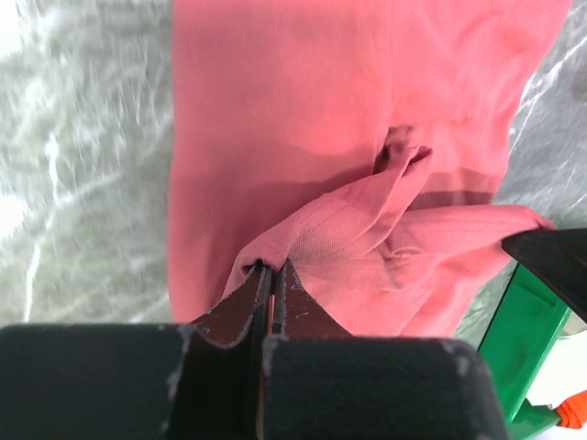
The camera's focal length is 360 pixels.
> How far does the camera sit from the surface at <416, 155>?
22.1cm
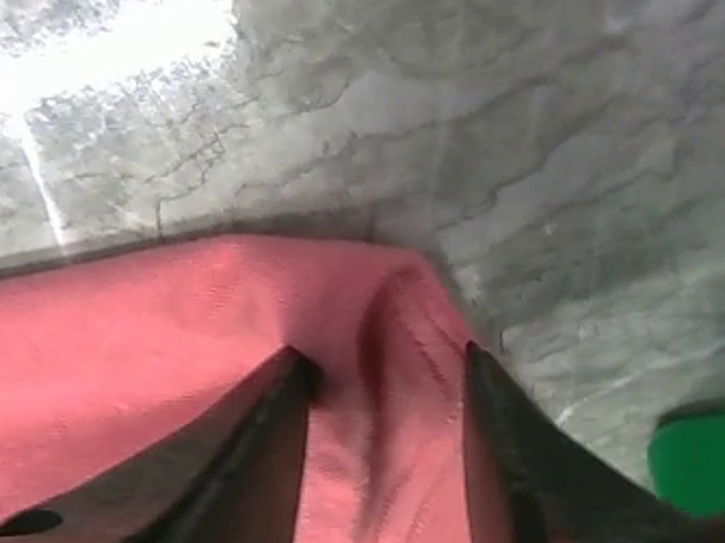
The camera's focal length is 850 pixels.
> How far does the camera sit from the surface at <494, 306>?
15.2cm
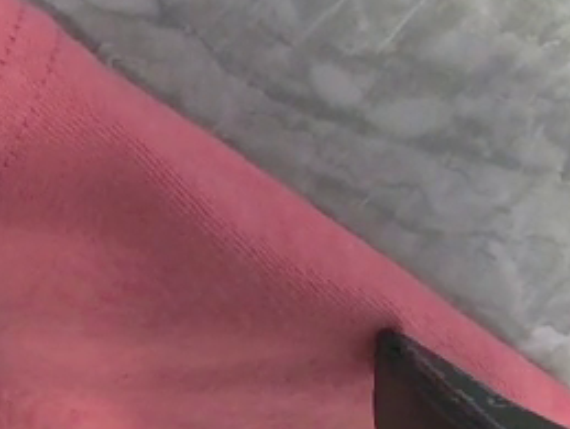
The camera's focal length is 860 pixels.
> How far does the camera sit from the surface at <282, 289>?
14.8cm
